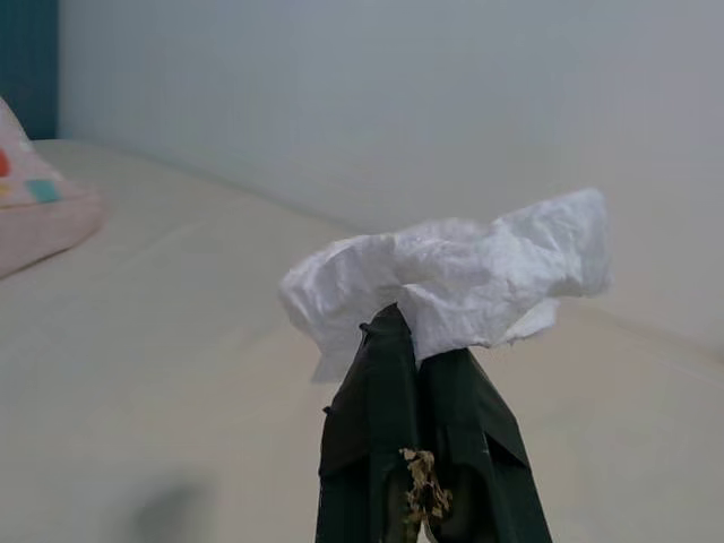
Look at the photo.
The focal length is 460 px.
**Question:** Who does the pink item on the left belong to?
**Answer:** The photo doesn't show who owns it, so I can't tell.

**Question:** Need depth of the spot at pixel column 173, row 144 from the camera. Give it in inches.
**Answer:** The depth is 33.6 inches.

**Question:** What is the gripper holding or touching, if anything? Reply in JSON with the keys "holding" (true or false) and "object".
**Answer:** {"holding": true, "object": "crumpled white tissue"}

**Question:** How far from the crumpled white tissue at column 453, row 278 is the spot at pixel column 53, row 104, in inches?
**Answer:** It's about 39.8 inches.

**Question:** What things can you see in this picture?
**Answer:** I can see a dark two-fingered gripper, a crumpled white tissue, part of a pink item with coloured patches, a pale flat surface, a plain wall and a blue-green area in the corner.

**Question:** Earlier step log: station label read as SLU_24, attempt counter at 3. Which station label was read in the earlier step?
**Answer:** It was SLU_24.

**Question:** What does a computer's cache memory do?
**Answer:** It keeps recently or often used data close to the processor so it can be reached faster.

